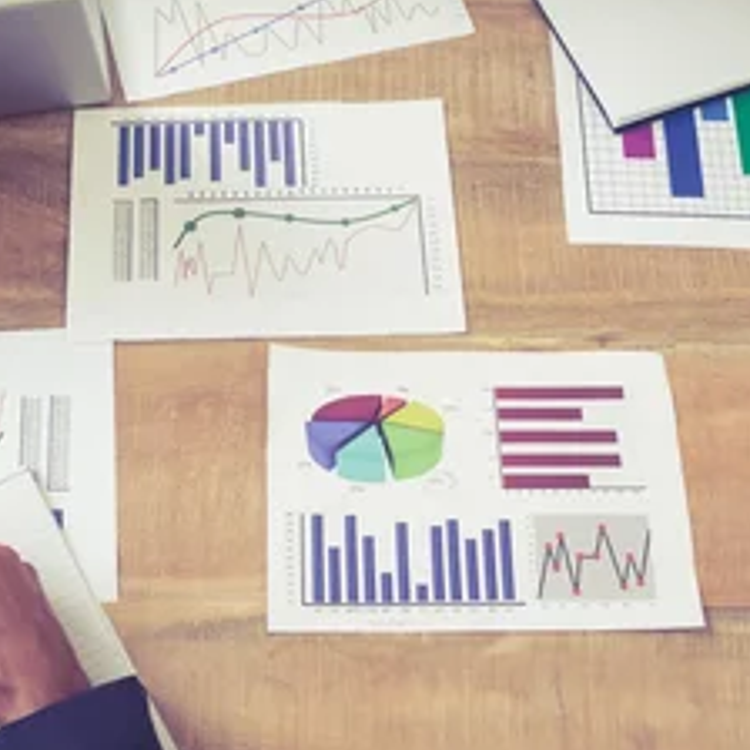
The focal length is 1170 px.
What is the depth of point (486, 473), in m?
0.93
